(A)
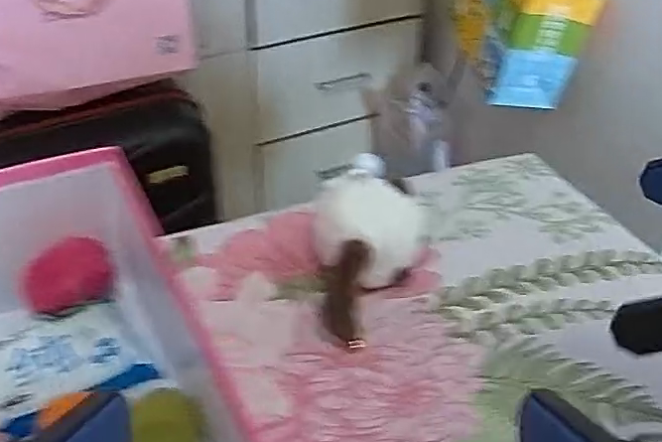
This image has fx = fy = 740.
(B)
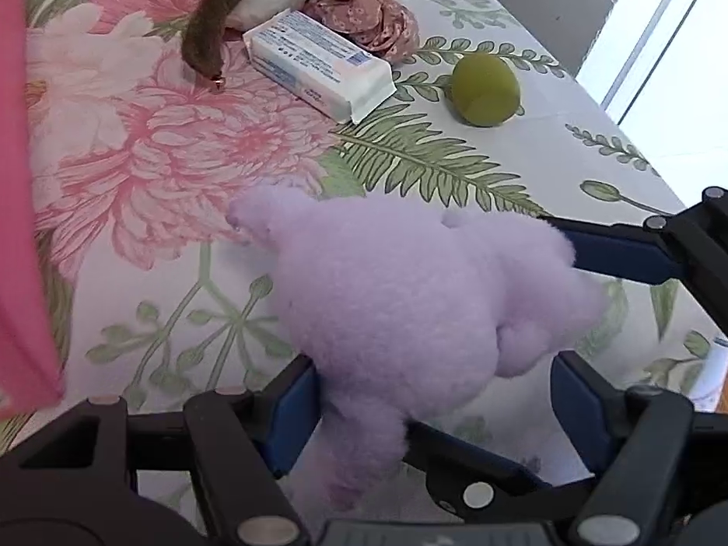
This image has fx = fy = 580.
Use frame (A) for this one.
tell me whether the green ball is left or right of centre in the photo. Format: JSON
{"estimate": "left"}
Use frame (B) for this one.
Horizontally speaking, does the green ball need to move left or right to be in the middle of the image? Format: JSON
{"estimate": "left"}
